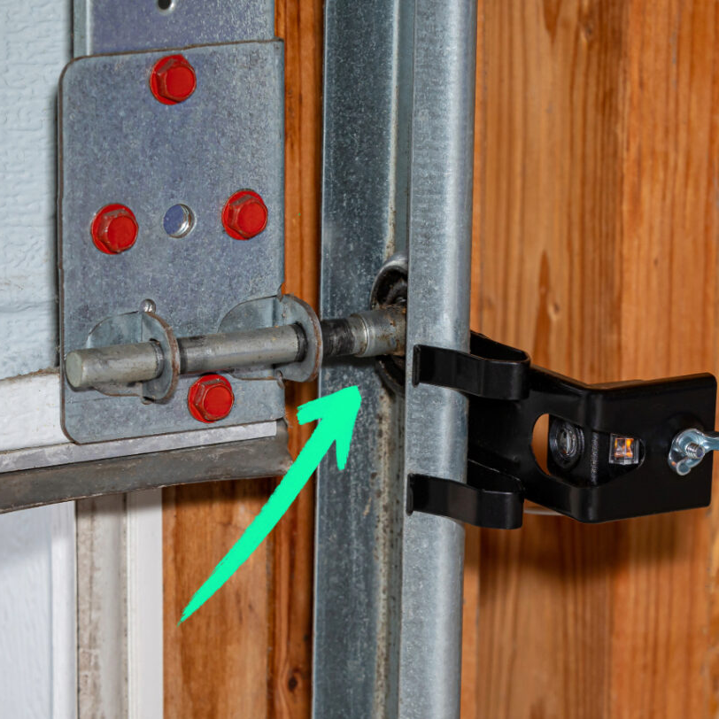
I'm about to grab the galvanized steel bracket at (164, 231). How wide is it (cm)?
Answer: Approximately 6.8 cm.
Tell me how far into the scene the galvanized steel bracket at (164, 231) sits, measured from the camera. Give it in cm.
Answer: Approximately 57.9 cm.
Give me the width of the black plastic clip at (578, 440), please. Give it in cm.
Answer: Approximately 4.1 cm.
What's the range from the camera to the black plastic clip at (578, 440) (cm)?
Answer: Approximately 58.3 cm.
